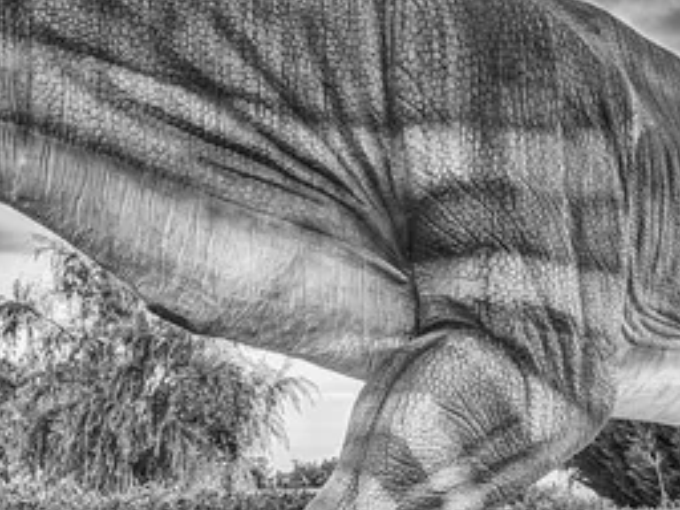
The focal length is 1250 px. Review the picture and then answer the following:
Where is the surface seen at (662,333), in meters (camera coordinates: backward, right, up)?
(-3.67, 0.95, -0.23)

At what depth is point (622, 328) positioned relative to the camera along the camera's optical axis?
3.24 meters

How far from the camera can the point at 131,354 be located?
1525 cm

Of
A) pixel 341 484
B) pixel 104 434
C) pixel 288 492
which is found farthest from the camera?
pixel 104 434

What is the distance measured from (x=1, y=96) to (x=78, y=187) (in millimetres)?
244

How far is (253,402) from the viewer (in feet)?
50.5

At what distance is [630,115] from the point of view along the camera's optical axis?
10.7 ft

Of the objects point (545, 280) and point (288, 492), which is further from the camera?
point (288, 492)

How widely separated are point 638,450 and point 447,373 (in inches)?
469

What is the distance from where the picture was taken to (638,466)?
1407 centimetres

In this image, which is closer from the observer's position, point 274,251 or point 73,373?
point 274,251

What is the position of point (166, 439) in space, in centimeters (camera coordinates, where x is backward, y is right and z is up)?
(-1487, -207, -219)

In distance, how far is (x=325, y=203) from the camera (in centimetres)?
280

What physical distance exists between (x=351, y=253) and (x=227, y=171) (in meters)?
0.36

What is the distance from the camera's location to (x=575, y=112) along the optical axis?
3.02m

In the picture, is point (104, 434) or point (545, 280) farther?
point (104, 434)

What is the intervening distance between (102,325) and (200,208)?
1315 centimetres

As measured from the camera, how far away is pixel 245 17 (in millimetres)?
2741

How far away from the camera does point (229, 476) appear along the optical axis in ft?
48.6

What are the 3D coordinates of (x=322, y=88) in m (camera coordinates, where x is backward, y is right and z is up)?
(-2.80, -0.04, 0.37)

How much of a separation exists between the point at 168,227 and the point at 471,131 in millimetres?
728

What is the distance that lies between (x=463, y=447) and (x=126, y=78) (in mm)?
1058

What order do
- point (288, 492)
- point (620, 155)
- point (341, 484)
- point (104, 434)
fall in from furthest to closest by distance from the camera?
point (104, 434) > point (288, 492) > point (620, 155) > point (341, 484)
